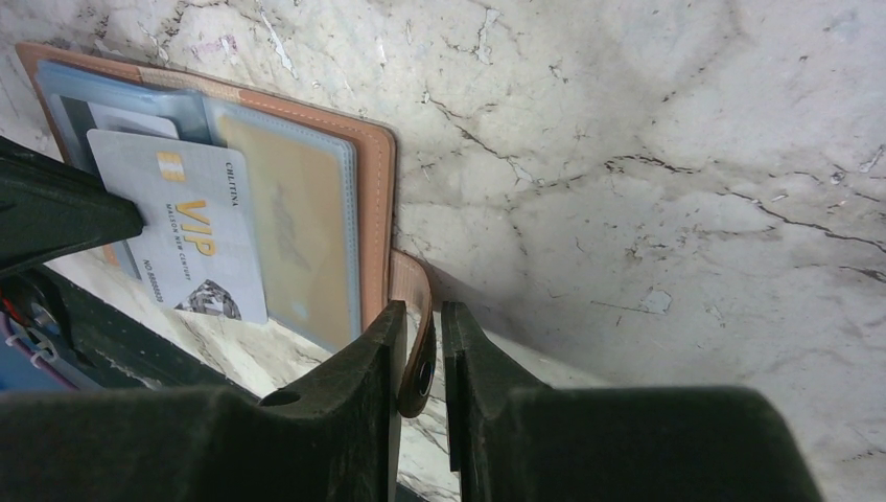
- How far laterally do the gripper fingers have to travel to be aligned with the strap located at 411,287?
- 0.2 in left
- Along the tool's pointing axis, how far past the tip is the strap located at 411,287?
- 0.4 in
